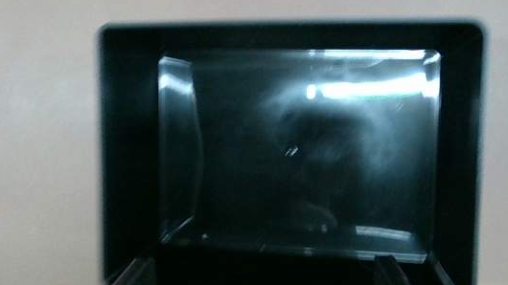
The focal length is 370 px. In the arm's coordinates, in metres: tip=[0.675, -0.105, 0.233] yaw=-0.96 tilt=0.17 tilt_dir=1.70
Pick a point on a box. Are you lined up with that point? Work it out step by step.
Box: pixel (125, 145)
Where the gripper would land: (311, 174)
Error right in the image ~ -0.181 m
Error up in the image ~ 0.036 m
Image right, in the arm's axes = (cos(yaw), sin(yaw)) = (cos(-0.96), sin(-0.96)) = (0.574, -0.819)
Image up, in the arm's axes = (-sin(yaw), cos(yaw)) = (0.819, 0.574)
Move = error right * image right + error up * image up = -0.181 * (0.574, -0.819) + 0.036 * (0.819, 0.574) = (-0.074, 0.169) m
Goal = tip + move = (0.675, -0.105) + (-0.074, 0.169) = (0.601, 0.064) m
Length of the move = sqrt((-0.074)**2 + 0.169**2) = 0.184 m
Lined up (within 0.02 m)? 0.184 >= 0.02, so no
